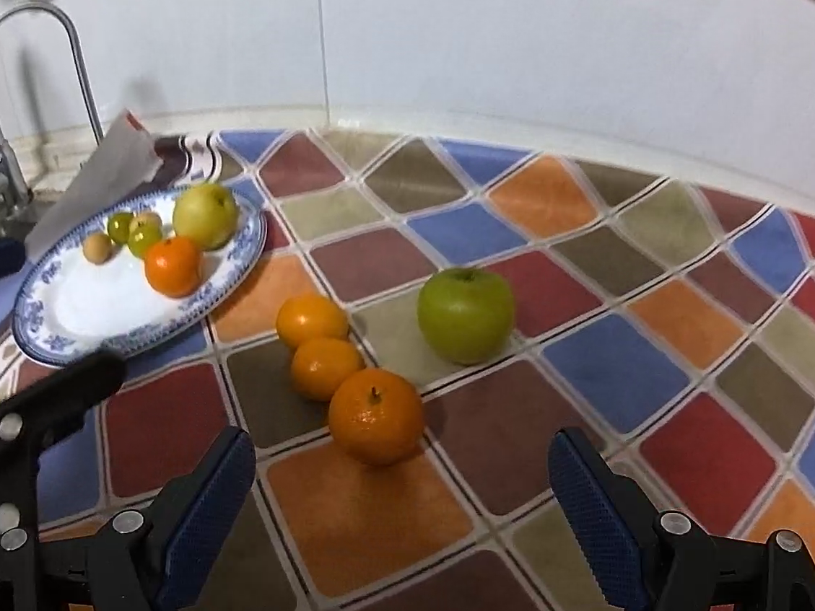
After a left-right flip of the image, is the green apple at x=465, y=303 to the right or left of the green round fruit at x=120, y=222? Left
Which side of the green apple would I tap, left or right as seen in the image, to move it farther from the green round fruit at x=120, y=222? Left
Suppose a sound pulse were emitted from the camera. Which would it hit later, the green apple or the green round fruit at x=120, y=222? The green round fruit
